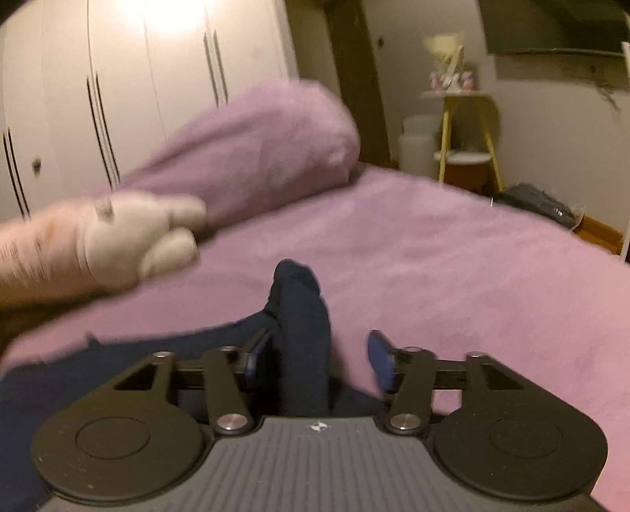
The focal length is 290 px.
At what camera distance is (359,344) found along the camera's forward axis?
194 mm

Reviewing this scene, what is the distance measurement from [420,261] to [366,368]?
0.132 m

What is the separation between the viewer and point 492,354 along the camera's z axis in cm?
15.6

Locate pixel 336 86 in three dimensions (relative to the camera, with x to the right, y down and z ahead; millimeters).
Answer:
(204, -2205, 3103)

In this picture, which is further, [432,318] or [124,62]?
[124,62]

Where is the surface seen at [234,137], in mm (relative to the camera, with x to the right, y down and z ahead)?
(-149, -228, 465)

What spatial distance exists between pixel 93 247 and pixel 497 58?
2.030 m

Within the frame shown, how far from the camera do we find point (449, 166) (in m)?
1.621

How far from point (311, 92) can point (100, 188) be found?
1648 millimetres

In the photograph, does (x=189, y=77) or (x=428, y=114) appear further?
(x=428, y=114)

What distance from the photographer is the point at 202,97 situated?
145.8 cm

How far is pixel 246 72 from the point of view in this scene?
147.2 cm

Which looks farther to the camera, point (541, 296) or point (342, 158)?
point (342, 158)

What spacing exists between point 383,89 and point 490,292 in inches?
112.96

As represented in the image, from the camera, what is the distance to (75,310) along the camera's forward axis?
0.333 meters

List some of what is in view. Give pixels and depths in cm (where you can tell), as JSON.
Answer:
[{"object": "yellow side table", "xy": [463, 158], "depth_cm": 155.9}, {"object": "rolled purple blanket", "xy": [252, 146], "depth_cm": 46.3}, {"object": "garment", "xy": [303, 315]}]

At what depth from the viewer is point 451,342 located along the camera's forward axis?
174 millimetres

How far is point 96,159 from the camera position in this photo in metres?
1.350
